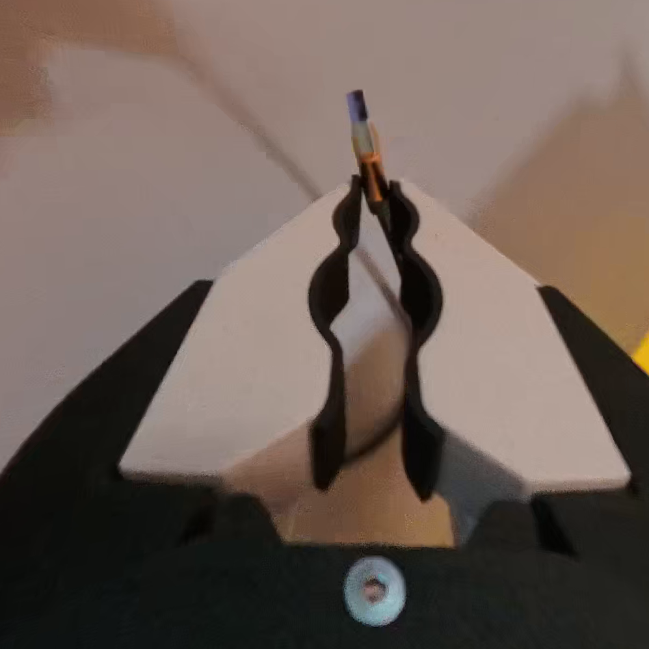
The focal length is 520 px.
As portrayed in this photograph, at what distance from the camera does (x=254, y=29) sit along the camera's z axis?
0.166 meters

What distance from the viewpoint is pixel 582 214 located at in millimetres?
248

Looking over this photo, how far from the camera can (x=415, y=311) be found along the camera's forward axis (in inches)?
4.29

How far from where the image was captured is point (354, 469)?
0.243 metres

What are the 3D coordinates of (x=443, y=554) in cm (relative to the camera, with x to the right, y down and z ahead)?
(1.3, 2.2, 5.8)

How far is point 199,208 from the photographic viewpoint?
181 mm

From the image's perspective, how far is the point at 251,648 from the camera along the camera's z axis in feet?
0.175

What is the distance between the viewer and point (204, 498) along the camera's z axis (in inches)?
2.71

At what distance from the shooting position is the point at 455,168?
0.212 m

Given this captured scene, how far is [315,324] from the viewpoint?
88 mm

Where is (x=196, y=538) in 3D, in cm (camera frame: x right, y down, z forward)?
(-1.4, 2.3, 6.7)
